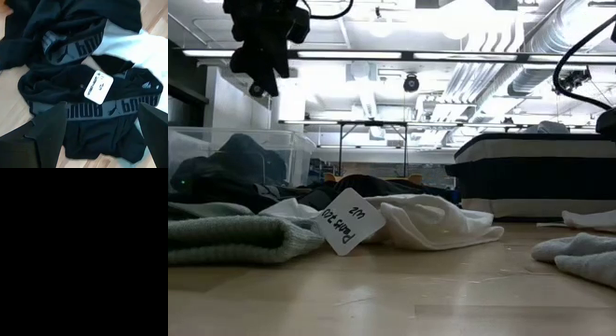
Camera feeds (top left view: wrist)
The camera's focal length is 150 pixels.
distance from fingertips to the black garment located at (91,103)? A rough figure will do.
15 centimeters.
